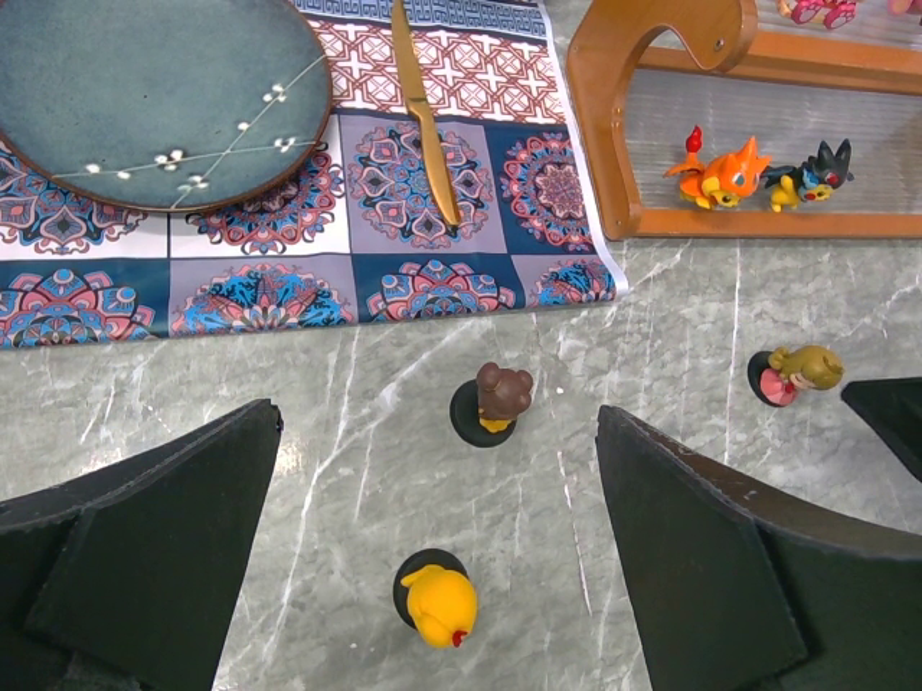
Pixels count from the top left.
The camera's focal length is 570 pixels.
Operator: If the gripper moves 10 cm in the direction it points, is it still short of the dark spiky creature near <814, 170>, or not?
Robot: Yes
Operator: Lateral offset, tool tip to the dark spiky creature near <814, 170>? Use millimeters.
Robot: right: 279
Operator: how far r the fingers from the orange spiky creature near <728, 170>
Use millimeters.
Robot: 356
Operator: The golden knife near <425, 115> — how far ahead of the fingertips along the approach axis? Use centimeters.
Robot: 33.7
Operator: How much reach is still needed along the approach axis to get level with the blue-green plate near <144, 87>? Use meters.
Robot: 0.294
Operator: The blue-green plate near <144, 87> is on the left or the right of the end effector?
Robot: left
